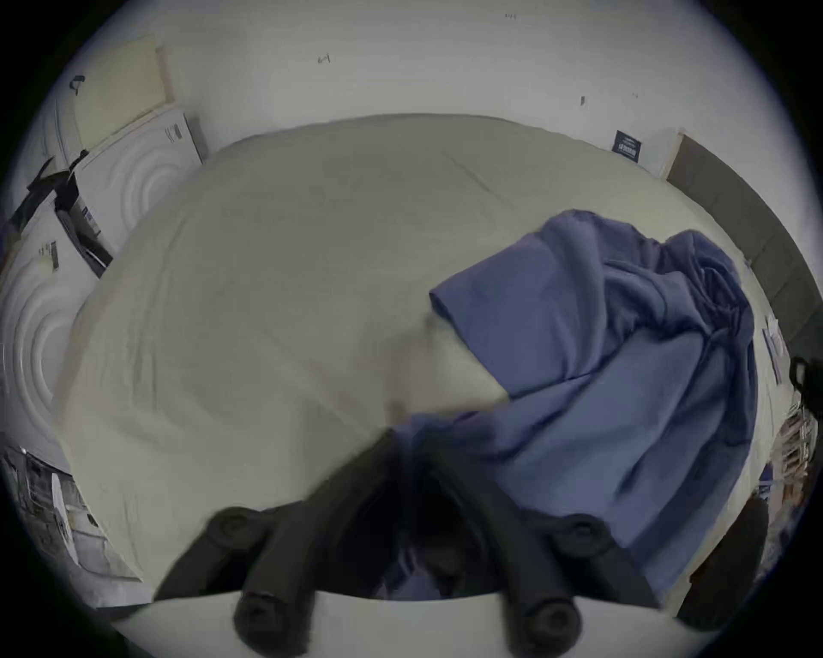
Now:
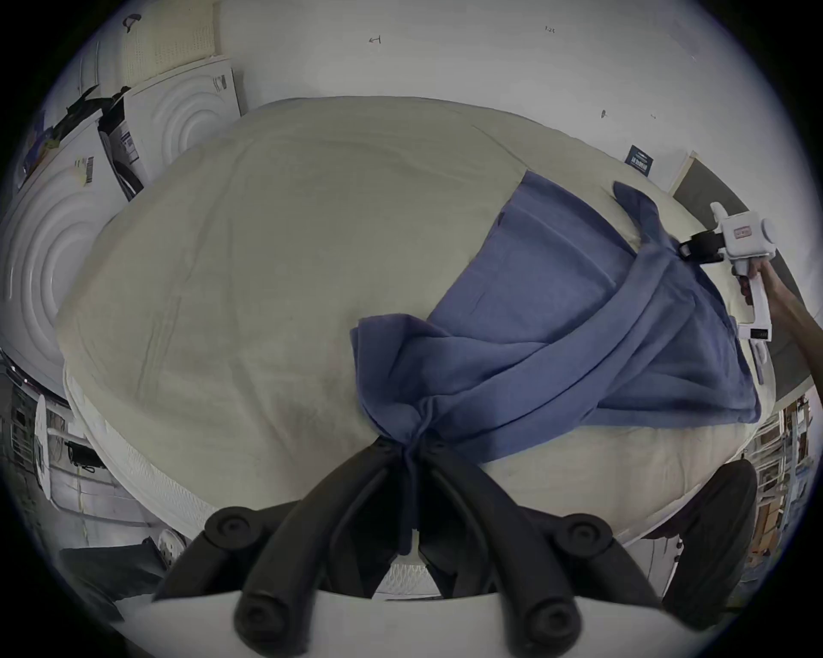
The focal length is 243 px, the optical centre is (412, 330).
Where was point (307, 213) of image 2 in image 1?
[207, 359]
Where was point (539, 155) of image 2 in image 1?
[516, 172]
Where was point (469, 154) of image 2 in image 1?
[418, 198]
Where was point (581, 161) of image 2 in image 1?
[568, 165]
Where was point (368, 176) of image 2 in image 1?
[275, 279]
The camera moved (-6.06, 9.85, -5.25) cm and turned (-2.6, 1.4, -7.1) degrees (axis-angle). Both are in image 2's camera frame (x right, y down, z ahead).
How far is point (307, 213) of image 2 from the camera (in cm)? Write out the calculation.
In image 1: (207, 359)
Lens distortion: too large to triangulate
Estimated depth: about 18.3 cm
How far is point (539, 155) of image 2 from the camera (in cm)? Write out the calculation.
In image 1: (516, 172)
Lens distortion: too large to triangulate
Estimated depth: about 33.1 cm
